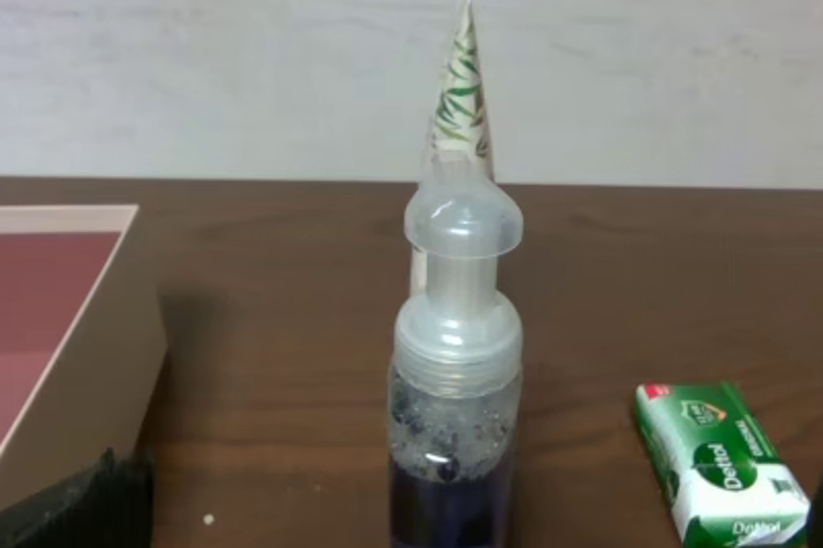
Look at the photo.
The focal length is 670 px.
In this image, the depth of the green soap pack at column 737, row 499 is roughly 28.2 cm.
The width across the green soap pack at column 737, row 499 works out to 5.5 cm.
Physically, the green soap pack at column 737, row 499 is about 8.4 cm in length.
